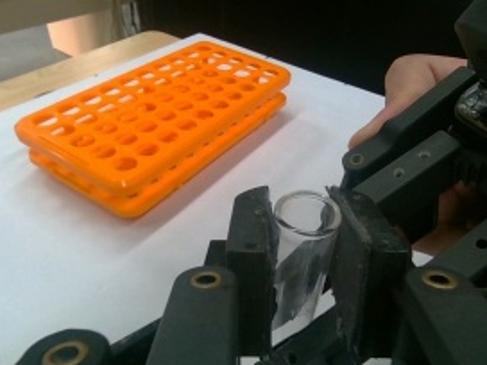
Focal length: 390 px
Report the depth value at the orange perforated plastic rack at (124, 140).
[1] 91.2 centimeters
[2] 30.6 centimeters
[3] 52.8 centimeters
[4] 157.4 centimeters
[2]
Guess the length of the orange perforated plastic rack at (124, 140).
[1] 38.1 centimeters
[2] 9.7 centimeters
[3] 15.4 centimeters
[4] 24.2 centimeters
[4]
